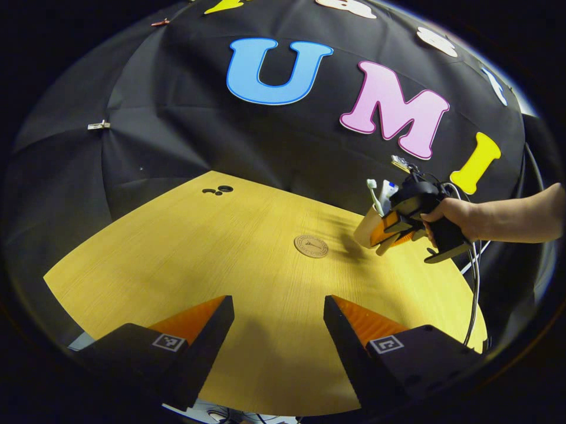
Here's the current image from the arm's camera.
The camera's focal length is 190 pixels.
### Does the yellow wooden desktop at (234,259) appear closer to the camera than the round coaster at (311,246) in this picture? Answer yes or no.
Yes.

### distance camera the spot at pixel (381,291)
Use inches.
Looks like 13.8 in.

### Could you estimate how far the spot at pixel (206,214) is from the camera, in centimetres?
Approximately 45.1 cm.

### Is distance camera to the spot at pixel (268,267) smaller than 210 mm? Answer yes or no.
No.

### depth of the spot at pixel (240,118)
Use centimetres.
53.9 cm or so.

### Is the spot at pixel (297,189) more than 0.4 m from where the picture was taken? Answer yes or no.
Yes.

